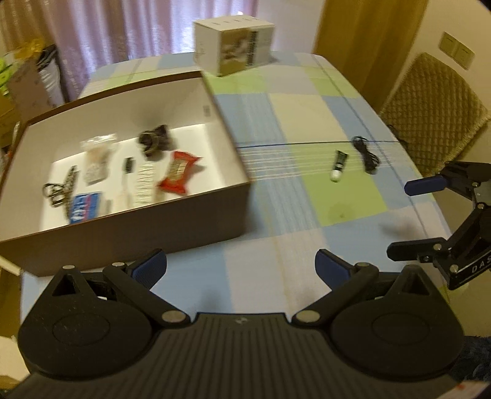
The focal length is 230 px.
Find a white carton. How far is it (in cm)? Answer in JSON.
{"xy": [235, 48], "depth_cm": 49.3}
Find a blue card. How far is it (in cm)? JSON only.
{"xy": [84, 207], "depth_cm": 27.6}
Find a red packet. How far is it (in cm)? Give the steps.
Position in the image: (178, 173)
Endpoints: (170, 193), (186, 151)
Size in the image = √((186 − 170)² + (193 − 151)²) = 45 px
Real size ≈ 7.0 cm
Depth = focal length × real size ÷ size in the image = 230 × 7.0 ÷ 45 = 35.8 cm
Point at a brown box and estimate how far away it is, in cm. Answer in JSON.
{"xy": [129, 227], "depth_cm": 20.5}
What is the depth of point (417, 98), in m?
0.690
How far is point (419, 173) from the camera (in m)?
0.418
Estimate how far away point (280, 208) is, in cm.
34.1
